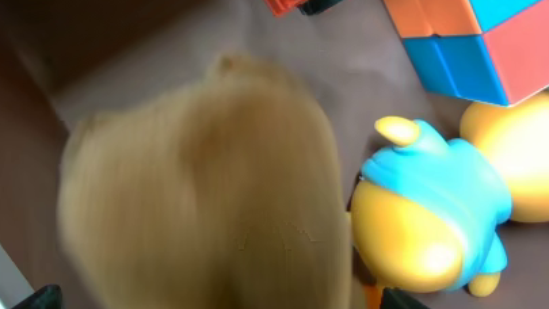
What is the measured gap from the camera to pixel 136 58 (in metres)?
0.164

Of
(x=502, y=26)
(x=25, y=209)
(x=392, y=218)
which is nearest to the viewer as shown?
(x=25, y=209)

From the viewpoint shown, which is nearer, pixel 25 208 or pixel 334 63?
pixel 25 208

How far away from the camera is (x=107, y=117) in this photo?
0.545 ft

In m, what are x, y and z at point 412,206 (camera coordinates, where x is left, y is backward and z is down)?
(-0.045, -0.151, 0.017)

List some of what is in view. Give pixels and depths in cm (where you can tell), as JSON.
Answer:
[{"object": "tan rounded toy", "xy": [208, 229]}, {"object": "yellow-and-blue duck toy", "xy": [426, 209], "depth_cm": 15.0}]

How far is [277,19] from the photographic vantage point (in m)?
0.170

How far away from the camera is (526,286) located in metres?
0.169

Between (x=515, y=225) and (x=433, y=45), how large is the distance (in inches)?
3.58

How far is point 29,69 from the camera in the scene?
0.157 meters

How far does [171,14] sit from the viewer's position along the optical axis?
0.163 meters

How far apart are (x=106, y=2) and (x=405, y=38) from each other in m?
0.115

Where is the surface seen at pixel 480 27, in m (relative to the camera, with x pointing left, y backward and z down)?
(-0.058, -0.131, -0.036)

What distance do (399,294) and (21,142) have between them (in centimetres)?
11.2

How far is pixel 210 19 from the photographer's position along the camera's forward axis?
0.166 meters

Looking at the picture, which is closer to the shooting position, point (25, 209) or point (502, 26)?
point (25, 209)

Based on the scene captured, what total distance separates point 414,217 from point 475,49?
0.055 m

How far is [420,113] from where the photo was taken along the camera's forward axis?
0.188 meters
